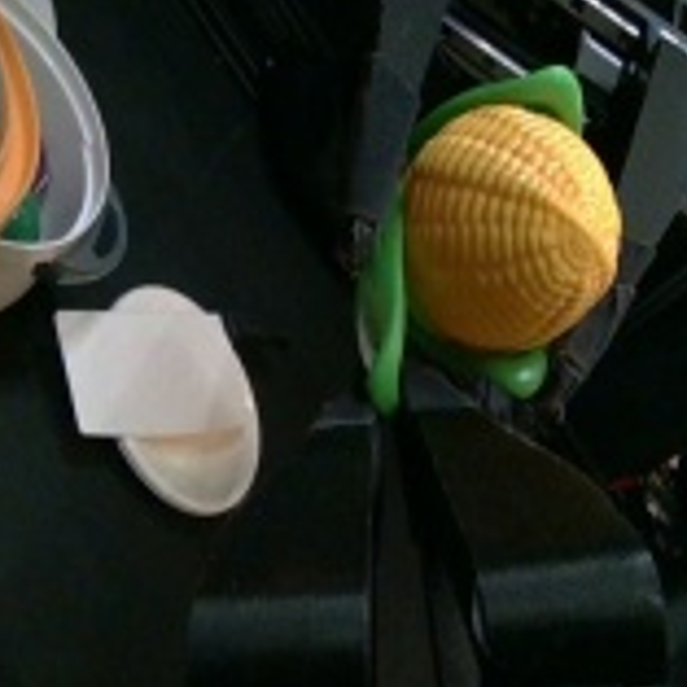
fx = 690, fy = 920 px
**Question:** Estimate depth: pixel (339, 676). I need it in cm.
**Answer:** 7.1

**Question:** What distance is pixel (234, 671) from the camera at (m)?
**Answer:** 0.071

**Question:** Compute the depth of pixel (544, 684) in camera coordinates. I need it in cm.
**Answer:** 7.2

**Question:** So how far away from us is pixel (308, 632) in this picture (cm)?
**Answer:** 7.2

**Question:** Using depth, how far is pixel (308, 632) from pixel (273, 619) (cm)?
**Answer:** 0.4

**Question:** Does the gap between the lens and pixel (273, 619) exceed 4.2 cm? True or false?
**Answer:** true

